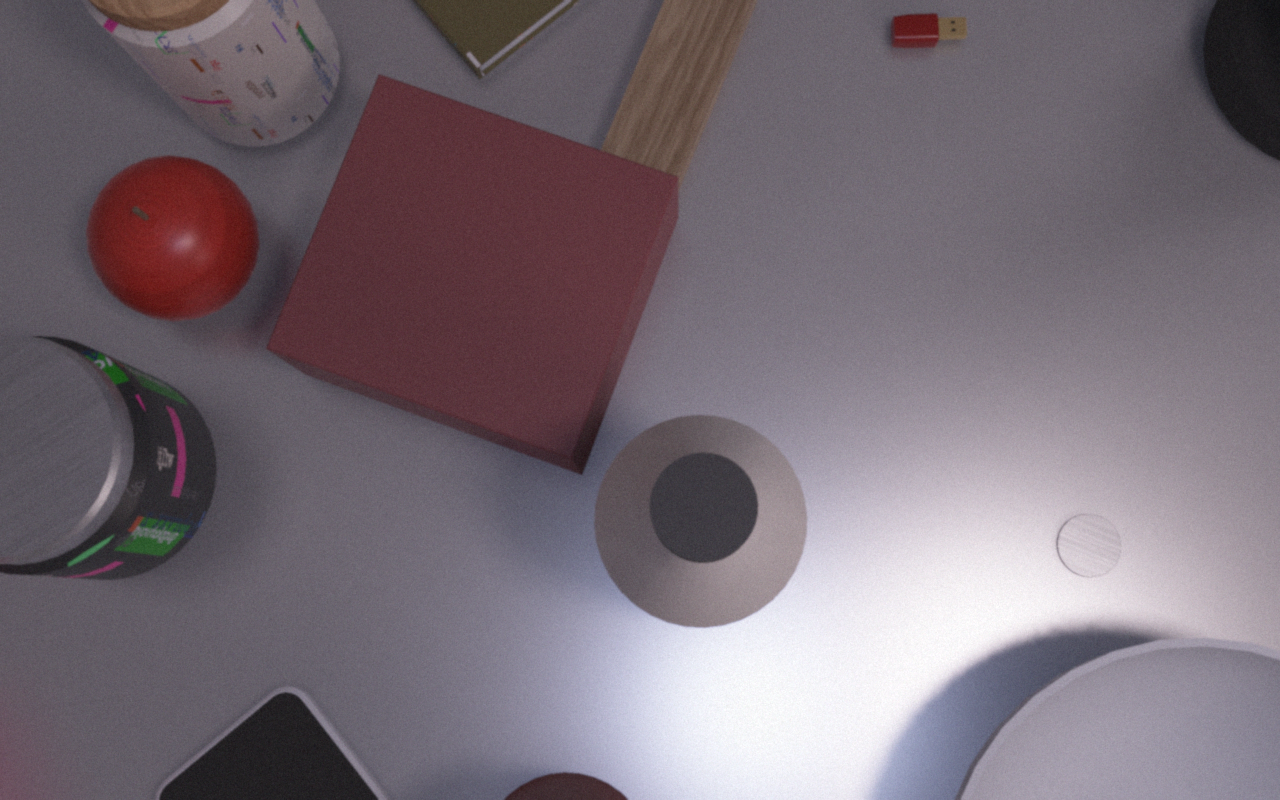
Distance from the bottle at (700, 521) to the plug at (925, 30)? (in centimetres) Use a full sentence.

Going straight from the plug at (925, 30) to the bottle at (700, 521) covers 29.4 cm.

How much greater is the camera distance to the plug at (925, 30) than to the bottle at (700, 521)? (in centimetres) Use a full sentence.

Measured from the camera, the plug at (925, 30) sits behind the bottle at (700, 521) by 20.1 cm.

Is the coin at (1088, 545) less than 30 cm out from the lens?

no

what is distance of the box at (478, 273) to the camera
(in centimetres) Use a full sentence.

From the viewpoint of this photo, the box at (478, 273) is 52.3 cm away.

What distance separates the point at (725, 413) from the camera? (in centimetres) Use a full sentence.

From the viewpoint of this photo, the point at (725, 413) is 57.0 cm away.

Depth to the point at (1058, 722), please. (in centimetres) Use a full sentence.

The estimated depth of the point at (1058, 722) from the camera is 52.4 cm.

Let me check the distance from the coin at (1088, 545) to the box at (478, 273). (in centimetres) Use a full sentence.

From the coin at (1088, 545) to the box at (478, 273) it is 26.5 cm.

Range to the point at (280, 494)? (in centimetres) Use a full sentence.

The point at (280, 494) sits 57.0 cm from the camera.

